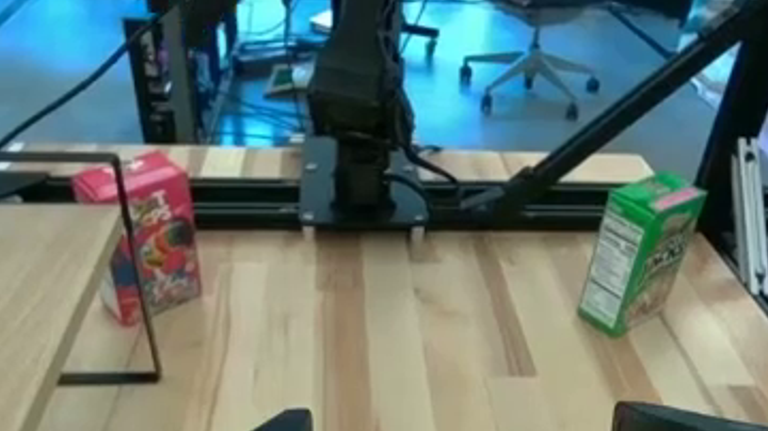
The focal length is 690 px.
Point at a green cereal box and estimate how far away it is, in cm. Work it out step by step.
Pixel: (653, 208)
Edges: (615, 336), (663, 174)
Apparent span = √((663 - 615)² + (336 - 174)²) = 169 px
Actual span ≈ 13.8 cm
Depth = focal length · actual span / apparent span = 690 · 13.8 / 169 = 56.3 cm
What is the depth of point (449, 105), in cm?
335.4
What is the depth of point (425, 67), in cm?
378.9
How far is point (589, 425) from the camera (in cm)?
51.1
